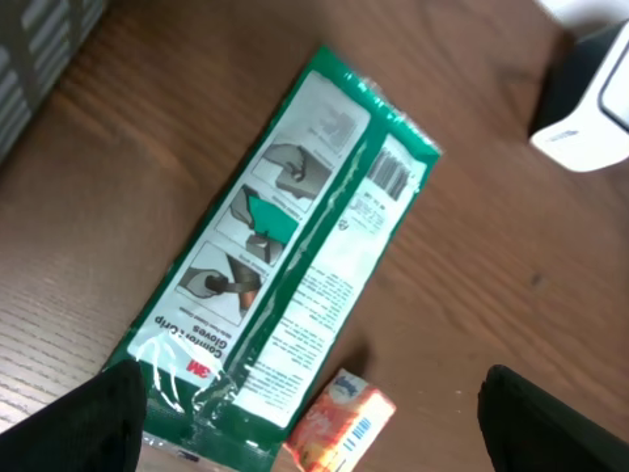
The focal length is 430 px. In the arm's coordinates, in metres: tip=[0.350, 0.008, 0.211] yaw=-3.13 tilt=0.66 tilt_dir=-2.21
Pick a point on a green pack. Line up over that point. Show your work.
Green pack: pixel (287, 277)
Spot straight below the gripper: (179, 301)
Offset right in the picture ≈ 0.076 m
Offset up in the picture ≈ 0.015 m
Picture right, in the arm's axes = (cos(yaw), sin(yaw)) = (cos(-3.13), sin(-3.13)) = (-1.000, -0.012)
Picture up, in the arm's axes = (-sin(yaw), cos(yaw)) = (0.012, -1.000)
Move = offset right × picture right + offset up × picture up = 0.076 × (-1.000, -0.012) + 0.015 × (0.012, -1.000) = (-0.076, -0.016) m
New position = tip + move = (0.350, 0.008) + (-0.076, -0.016) = (0.274, -0.008) m
Length of the move = √((-0.076)² + (-0.016)²) = 0.078 m
Lined up already (within 0.02 m)? 0.078 ≥ 0.02, so no
